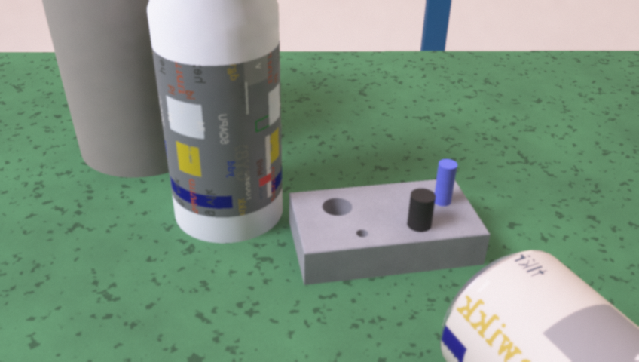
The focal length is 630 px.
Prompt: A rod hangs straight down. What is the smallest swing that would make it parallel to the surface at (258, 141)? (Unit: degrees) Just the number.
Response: 0

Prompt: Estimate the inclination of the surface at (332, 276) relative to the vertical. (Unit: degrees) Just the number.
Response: 0

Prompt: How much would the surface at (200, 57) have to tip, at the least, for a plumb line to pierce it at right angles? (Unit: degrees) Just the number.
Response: 90

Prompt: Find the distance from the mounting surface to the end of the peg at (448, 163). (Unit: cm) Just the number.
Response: 2.1

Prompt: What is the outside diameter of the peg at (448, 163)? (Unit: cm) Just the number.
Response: 0.8

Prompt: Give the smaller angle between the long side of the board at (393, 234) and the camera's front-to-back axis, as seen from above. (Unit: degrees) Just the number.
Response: 79

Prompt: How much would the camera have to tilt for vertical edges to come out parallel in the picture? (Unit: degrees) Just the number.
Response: 34

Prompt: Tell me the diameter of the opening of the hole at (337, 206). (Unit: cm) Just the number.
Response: 1.4

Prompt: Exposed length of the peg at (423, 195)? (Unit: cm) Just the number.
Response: 1.6

